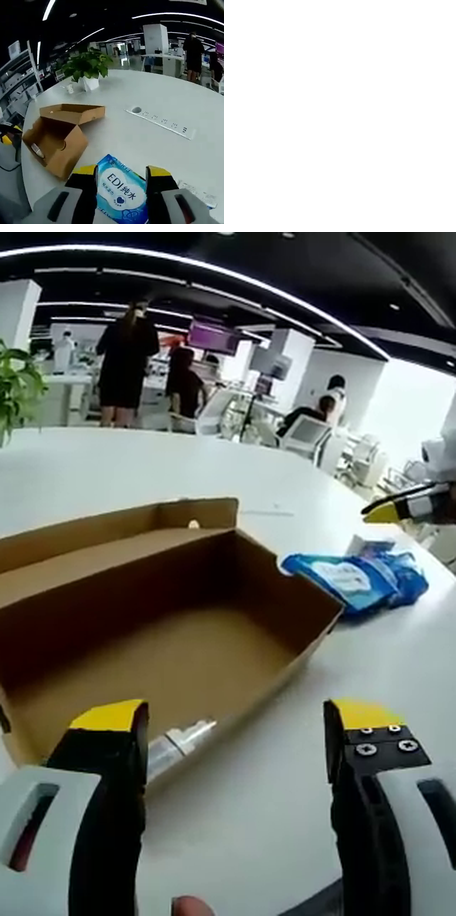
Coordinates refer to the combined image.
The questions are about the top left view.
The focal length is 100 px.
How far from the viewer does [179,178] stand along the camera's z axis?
0.521ft

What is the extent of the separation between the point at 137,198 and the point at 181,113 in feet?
1.180

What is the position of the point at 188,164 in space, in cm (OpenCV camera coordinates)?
(20.3, 13.8, 17.8)

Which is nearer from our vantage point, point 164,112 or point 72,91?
point 164,112

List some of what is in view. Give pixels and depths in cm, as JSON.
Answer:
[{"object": "pack", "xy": [120, 189], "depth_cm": 15.4}, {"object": "box", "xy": [57, 140], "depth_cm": 36.0}, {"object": "power strip", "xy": [162, 122], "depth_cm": 32.6}]

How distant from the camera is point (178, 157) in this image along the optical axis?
0.668 ft

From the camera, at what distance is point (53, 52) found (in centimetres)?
419.5

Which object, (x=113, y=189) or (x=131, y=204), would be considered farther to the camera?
(x=113, y=189)

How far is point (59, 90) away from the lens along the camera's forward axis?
3.387ft

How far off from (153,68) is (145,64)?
438 mm

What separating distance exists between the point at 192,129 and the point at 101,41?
22.063 ft

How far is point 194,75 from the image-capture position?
168.5cm

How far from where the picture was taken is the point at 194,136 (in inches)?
9.32

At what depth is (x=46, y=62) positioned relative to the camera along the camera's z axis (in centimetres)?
425.1

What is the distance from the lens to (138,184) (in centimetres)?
15.7

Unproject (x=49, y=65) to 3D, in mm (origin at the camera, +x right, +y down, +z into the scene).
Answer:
(-3680, -2737, 4407)

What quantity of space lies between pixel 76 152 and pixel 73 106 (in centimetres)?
27.4

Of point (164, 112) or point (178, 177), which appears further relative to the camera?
point (164, 112)
